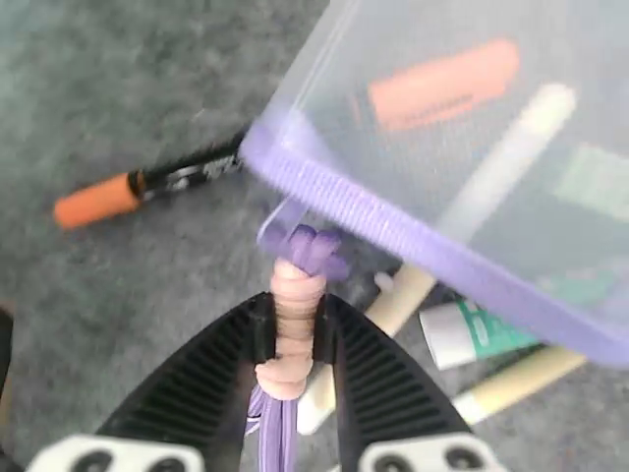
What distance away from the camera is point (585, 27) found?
12.4 centimetres

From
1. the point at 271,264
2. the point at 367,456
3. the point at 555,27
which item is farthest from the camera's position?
the point at 271,264

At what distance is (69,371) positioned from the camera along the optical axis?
0.16 m

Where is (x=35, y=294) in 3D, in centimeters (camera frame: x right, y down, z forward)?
(-9.9, 2.0, 15.2)

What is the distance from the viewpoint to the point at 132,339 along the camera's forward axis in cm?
15.9

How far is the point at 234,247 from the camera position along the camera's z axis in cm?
14.8

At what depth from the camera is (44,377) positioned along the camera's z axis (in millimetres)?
164

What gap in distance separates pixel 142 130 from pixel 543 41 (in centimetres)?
11.8

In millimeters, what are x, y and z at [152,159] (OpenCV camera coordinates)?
(-53, -24, 137)

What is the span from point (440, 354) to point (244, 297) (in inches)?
2.70

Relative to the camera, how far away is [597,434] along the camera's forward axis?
175 millimetres

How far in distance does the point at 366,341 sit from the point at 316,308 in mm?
22

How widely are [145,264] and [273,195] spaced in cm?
5.0

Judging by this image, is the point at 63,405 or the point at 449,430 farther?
the point at 63,405

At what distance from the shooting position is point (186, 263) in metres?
0.15

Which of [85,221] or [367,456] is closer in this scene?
[367,456]

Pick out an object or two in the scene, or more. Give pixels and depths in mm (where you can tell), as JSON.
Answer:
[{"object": "orange-capped black marker", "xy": [147, 187], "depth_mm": 133}, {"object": "cream pen", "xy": [511, 137]}, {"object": "green-white tube", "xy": [471, 329], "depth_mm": 141}, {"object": "orange highlighter", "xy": [442, 83]}, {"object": "pouch wall", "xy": [442, 147]}]

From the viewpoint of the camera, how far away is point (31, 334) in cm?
15.8
